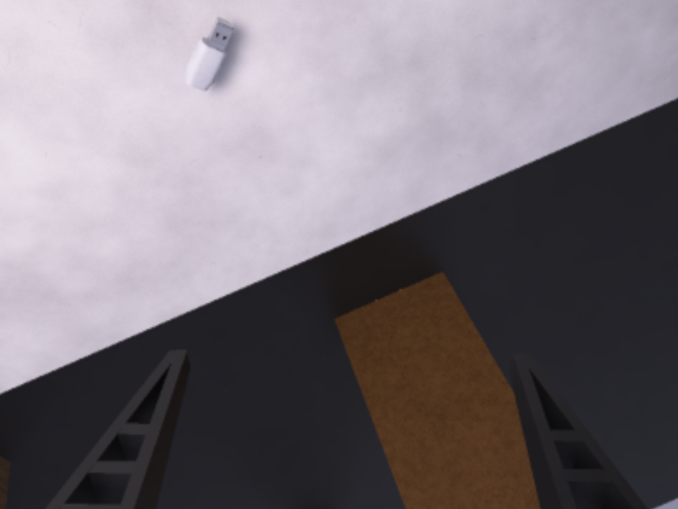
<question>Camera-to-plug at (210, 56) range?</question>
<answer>0.29 metres</answer>
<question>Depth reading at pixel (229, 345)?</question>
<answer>1.84 metres</answer>
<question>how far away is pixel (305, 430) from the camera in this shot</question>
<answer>2.28 metres</answer>
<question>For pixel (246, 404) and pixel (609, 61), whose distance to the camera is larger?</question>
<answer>pixel (246, 404)</answer>
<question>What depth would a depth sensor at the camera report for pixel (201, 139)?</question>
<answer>0.33 metres</answer>
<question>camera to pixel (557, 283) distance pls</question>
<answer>2.11 metres</answer>
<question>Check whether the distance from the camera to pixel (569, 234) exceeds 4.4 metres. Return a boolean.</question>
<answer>false</answer>
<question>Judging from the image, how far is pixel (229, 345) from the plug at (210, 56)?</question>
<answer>1.62 metres</answer>
